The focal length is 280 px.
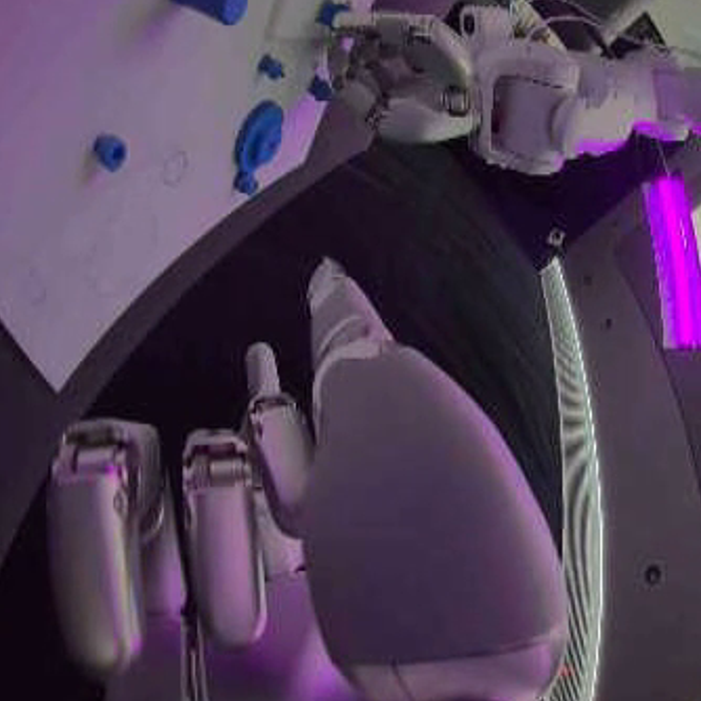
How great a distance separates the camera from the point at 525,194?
2.54 meters

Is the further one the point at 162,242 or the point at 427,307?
the point at 427,307

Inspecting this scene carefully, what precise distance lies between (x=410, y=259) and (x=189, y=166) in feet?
3.86

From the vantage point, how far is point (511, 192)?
255.8 cm

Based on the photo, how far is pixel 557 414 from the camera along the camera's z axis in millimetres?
1632

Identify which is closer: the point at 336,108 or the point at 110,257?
the point at 110,257

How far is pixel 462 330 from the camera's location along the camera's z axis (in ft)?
4.27

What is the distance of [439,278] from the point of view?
136.2cm

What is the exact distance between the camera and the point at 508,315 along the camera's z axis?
171.2cm

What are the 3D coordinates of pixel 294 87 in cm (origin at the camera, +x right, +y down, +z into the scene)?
(-5.4, -21.9, 24.7)

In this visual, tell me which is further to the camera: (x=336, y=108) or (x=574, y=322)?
(x=574, y=322)

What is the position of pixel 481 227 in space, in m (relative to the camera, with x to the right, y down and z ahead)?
(1.032, -0.803, 2.068)

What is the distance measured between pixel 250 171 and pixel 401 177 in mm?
1561

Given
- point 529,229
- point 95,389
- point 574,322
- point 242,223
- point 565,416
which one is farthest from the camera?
point 529,229

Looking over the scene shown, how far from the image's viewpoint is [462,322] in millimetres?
1329

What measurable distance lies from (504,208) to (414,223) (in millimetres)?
1863

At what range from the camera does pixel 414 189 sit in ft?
5.29

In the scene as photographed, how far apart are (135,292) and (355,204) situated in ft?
3.69

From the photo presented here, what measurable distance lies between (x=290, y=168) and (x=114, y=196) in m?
0.29

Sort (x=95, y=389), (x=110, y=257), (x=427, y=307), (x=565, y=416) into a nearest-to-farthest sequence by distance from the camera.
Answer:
(x=110, y=257), (x=95, y=389), (x=427, y=307), (x=565, y=416)

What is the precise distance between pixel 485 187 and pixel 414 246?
189.9 centimetres

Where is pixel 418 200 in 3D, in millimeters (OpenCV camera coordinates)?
(401, -719, 1591)

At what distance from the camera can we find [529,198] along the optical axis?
2541 mm
